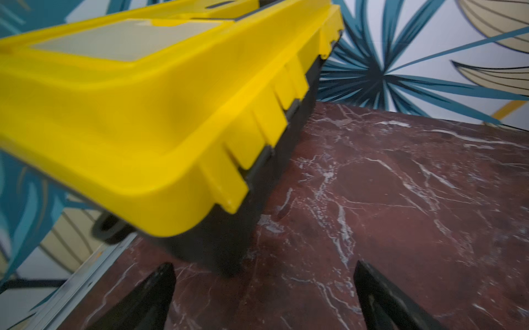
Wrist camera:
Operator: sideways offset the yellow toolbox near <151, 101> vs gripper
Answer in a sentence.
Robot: The left-right offset of the yellow toolbox near <151, 101> with respect to the end effector is 0.038 metres to the left.
